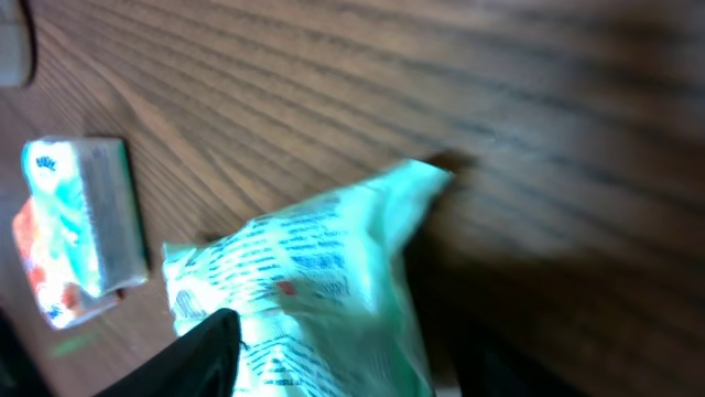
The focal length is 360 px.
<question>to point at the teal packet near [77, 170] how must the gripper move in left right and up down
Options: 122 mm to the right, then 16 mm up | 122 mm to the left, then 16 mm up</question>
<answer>122 mm to the left, then 16 mm up</answer>
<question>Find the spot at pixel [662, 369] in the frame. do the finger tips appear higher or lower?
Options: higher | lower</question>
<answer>higher</answer>
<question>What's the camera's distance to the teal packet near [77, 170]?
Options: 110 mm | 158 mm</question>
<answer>158 mm</answer>
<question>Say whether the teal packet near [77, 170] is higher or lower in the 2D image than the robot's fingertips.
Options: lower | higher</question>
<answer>higher</answer>
